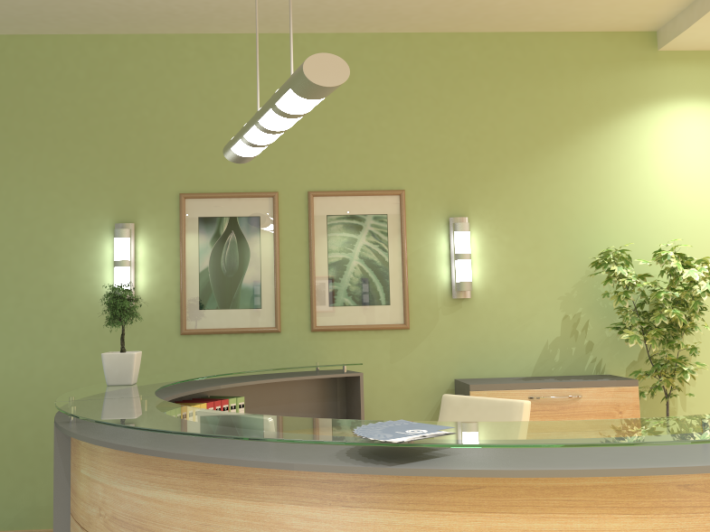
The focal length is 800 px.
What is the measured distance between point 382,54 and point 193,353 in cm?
255

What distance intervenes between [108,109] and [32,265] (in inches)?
48.0

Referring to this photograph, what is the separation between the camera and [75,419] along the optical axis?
2942 millimetres

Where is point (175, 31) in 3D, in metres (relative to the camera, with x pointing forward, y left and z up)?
(5.65, 1.28, 1.69)

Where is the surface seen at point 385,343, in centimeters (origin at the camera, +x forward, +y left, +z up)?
(570, -22, -55)

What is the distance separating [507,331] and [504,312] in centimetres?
14

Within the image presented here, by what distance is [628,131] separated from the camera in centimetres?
596

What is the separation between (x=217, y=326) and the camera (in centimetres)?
560

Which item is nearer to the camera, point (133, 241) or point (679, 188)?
point (133, 241)

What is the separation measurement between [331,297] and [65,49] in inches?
103

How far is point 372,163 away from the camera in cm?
577

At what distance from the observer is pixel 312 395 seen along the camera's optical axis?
5.24m

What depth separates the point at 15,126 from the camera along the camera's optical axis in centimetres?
555

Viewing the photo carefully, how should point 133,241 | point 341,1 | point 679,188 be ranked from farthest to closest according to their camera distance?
1. point 679,188
2. point 133,241
3. point 341,1

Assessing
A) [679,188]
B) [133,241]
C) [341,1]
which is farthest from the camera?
[679,188]

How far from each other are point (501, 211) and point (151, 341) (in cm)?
266

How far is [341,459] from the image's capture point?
2.10 metres

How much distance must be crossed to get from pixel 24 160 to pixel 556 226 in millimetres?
3828

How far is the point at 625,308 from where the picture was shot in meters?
5.47

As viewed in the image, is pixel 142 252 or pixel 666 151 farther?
pixel 666 151

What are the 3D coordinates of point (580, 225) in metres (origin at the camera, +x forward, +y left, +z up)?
(5.88, -1.63, 0.30)

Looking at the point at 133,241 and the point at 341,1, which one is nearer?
the point at 341,1

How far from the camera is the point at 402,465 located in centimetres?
200
